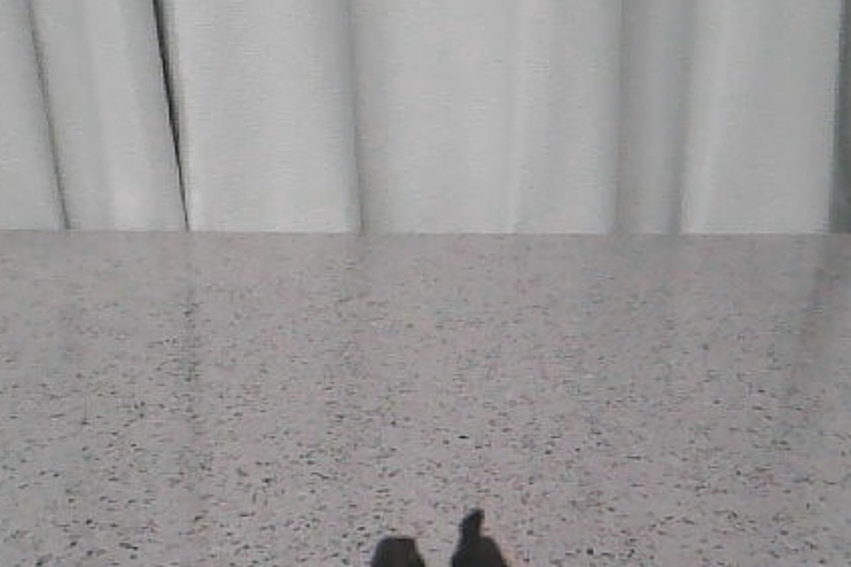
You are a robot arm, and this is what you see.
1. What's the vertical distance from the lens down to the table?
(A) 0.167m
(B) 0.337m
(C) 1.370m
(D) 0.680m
A
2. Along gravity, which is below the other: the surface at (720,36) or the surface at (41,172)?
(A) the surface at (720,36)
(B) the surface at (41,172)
B
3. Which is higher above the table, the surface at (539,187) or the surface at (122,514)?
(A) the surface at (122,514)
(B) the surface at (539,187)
B
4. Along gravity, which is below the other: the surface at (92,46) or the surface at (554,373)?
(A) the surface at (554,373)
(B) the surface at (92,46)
A
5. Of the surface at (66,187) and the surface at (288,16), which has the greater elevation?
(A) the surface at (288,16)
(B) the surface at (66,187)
A
